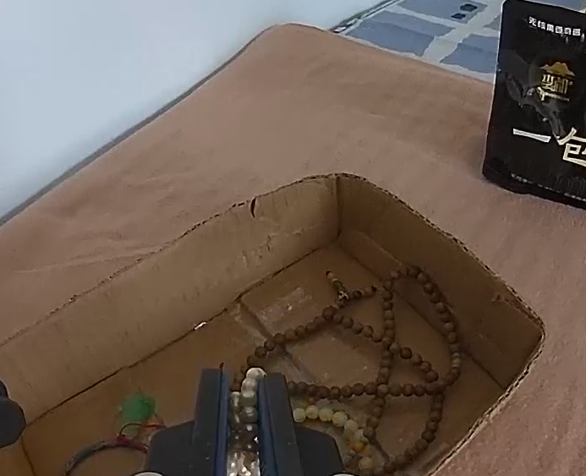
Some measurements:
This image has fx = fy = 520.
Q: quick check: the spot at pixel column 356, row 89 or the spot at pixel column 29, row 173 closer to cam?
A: spot at pixel column 29, row 173
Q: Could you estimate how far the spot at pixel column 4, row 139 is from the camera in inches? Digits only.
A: 15.1
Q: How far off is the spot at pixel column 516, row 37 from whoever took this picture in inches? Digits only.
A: 12.9
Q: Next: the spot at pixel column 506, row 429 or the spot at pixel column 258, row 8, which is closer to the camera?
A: spot at pixel column 506, row 429
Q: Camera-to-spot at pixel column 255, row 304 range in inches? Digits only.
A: 12.4
